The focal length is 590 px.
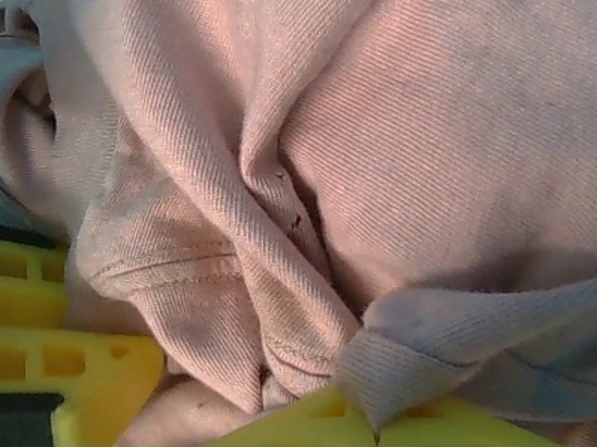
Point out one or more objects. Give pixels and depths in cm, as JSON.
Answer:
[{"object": "t-shirt", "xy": [398, 99], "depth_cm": 8.9}]

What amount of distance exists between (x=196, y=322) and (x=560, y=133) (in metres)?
0.084

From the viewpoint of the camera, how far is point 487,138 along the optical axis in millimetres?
86

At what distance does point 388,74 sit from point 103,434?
0.113 meters

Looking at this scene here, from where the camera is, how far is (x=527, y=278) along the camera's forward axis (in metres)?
0.091

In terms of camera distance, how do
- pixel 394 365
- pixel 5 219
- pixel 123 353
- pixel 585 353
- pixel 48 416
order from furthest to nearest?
pixel 5 219 > pixel 123 353 > pixel 48 416 > pixel 585 353 > pixel 394 365

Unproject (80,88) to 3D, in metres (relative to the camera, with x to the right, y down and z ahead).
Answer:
(-0.054, -0.034, 0.153)

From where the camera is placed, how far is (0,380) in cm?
13.8

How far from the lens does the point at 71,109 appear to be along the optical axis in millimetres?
156

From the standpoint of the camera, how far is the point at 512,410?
3.91 inches

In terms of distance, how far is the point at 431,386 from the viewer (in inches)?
3.01

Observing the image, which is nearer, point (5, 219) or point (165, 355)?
point (165, 355)

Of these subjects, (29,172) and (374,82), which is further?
(29,172)

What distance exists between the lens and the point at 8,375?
143mm

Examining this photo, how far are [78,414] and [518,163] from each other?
0.110m

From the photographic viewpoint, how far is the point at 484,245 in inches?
3.46

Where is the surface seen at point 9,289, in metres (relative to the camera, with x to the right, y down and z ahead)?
(-0.072, 0.016, 0.158)
